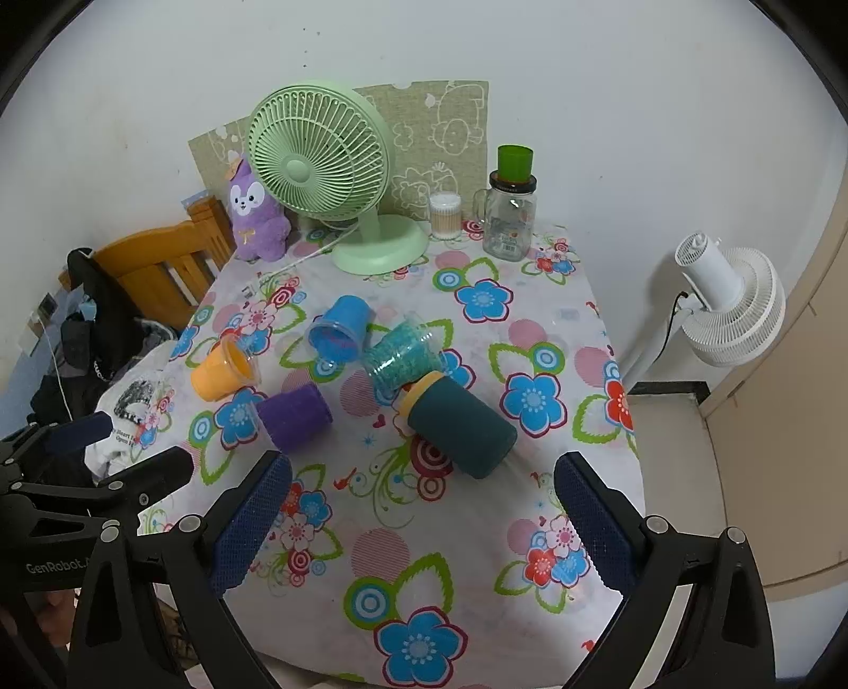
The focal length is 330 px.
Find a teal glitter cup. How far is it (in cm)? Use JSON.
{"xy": [403, 358], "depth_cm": 34.8}
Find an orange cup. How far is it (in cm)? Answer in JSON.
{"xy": [220, 371], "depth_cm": 35.9}
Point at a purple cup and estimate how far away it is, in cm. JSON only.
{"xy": [294, 416], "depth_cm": 31.5}
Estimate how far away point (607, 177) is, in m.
0.48
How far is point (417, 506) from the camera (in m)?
0.31
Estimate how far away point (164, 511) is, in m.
0.30
